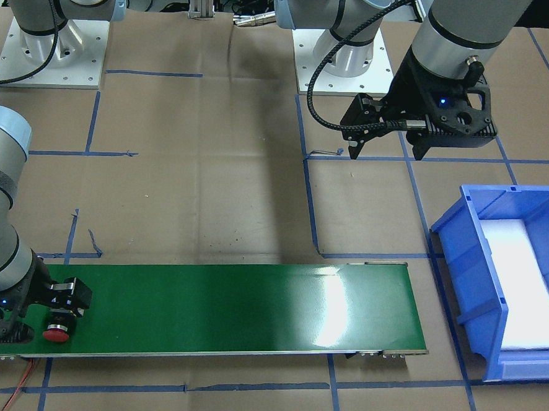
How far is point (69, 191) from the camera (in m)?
0.913
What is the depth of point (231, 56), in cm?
113.4
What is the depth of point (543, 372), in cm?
72.4
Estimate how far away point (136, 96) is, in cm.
104.6
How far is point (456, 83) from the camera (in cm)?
43.0
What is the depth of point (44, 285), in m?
0.580
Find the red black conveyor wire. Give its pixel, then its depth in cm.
(30, 362), 73.4 cm
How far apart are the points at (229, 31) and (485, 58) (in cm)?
83.8
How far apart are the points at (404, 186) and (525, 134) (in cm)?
36.4
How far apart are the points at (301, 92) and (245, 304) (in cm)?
57.7
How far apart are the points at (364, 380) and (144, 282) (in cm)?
42.0
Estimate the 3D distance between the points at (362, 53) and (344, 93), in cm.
10.3
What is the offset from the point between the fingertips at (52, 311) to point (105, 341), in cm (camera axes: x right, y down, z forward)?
8.1, 5.3, 0.9
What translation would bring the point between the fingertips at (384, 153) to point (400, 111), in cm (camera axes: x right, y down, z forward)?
-1.3, -4.2, -9.1
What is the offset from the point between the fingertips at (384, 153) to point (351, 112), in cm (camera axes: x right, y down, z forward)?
-6.5, -4.5, -6.6
